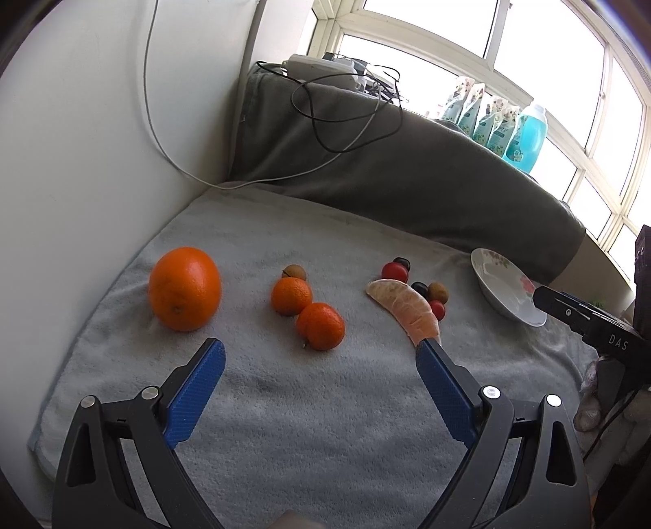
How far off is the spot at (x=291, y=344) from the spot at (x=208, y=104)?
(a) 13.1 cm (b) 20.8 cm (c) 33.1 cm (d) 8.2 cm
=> (c) 33.1 cm
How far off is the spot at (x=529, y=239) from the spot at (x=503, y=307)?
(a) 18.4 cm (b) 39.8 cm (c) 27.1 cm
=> (c) 27.1 cm
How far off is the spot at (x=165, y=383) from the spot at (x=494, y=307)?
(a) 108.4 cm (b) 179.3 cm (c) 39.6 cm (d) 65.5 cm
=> (c) 39.6 cm
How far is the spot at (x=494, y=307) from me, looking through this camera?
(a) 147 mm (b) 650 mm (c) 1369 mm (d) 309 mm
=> (d) 309 mm
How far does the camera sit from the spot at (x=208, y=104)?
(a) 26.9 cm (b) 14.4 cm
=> (a) 26.9 cm
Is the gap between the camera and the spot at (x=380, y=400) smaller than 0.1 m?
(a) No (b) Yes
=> (a) No
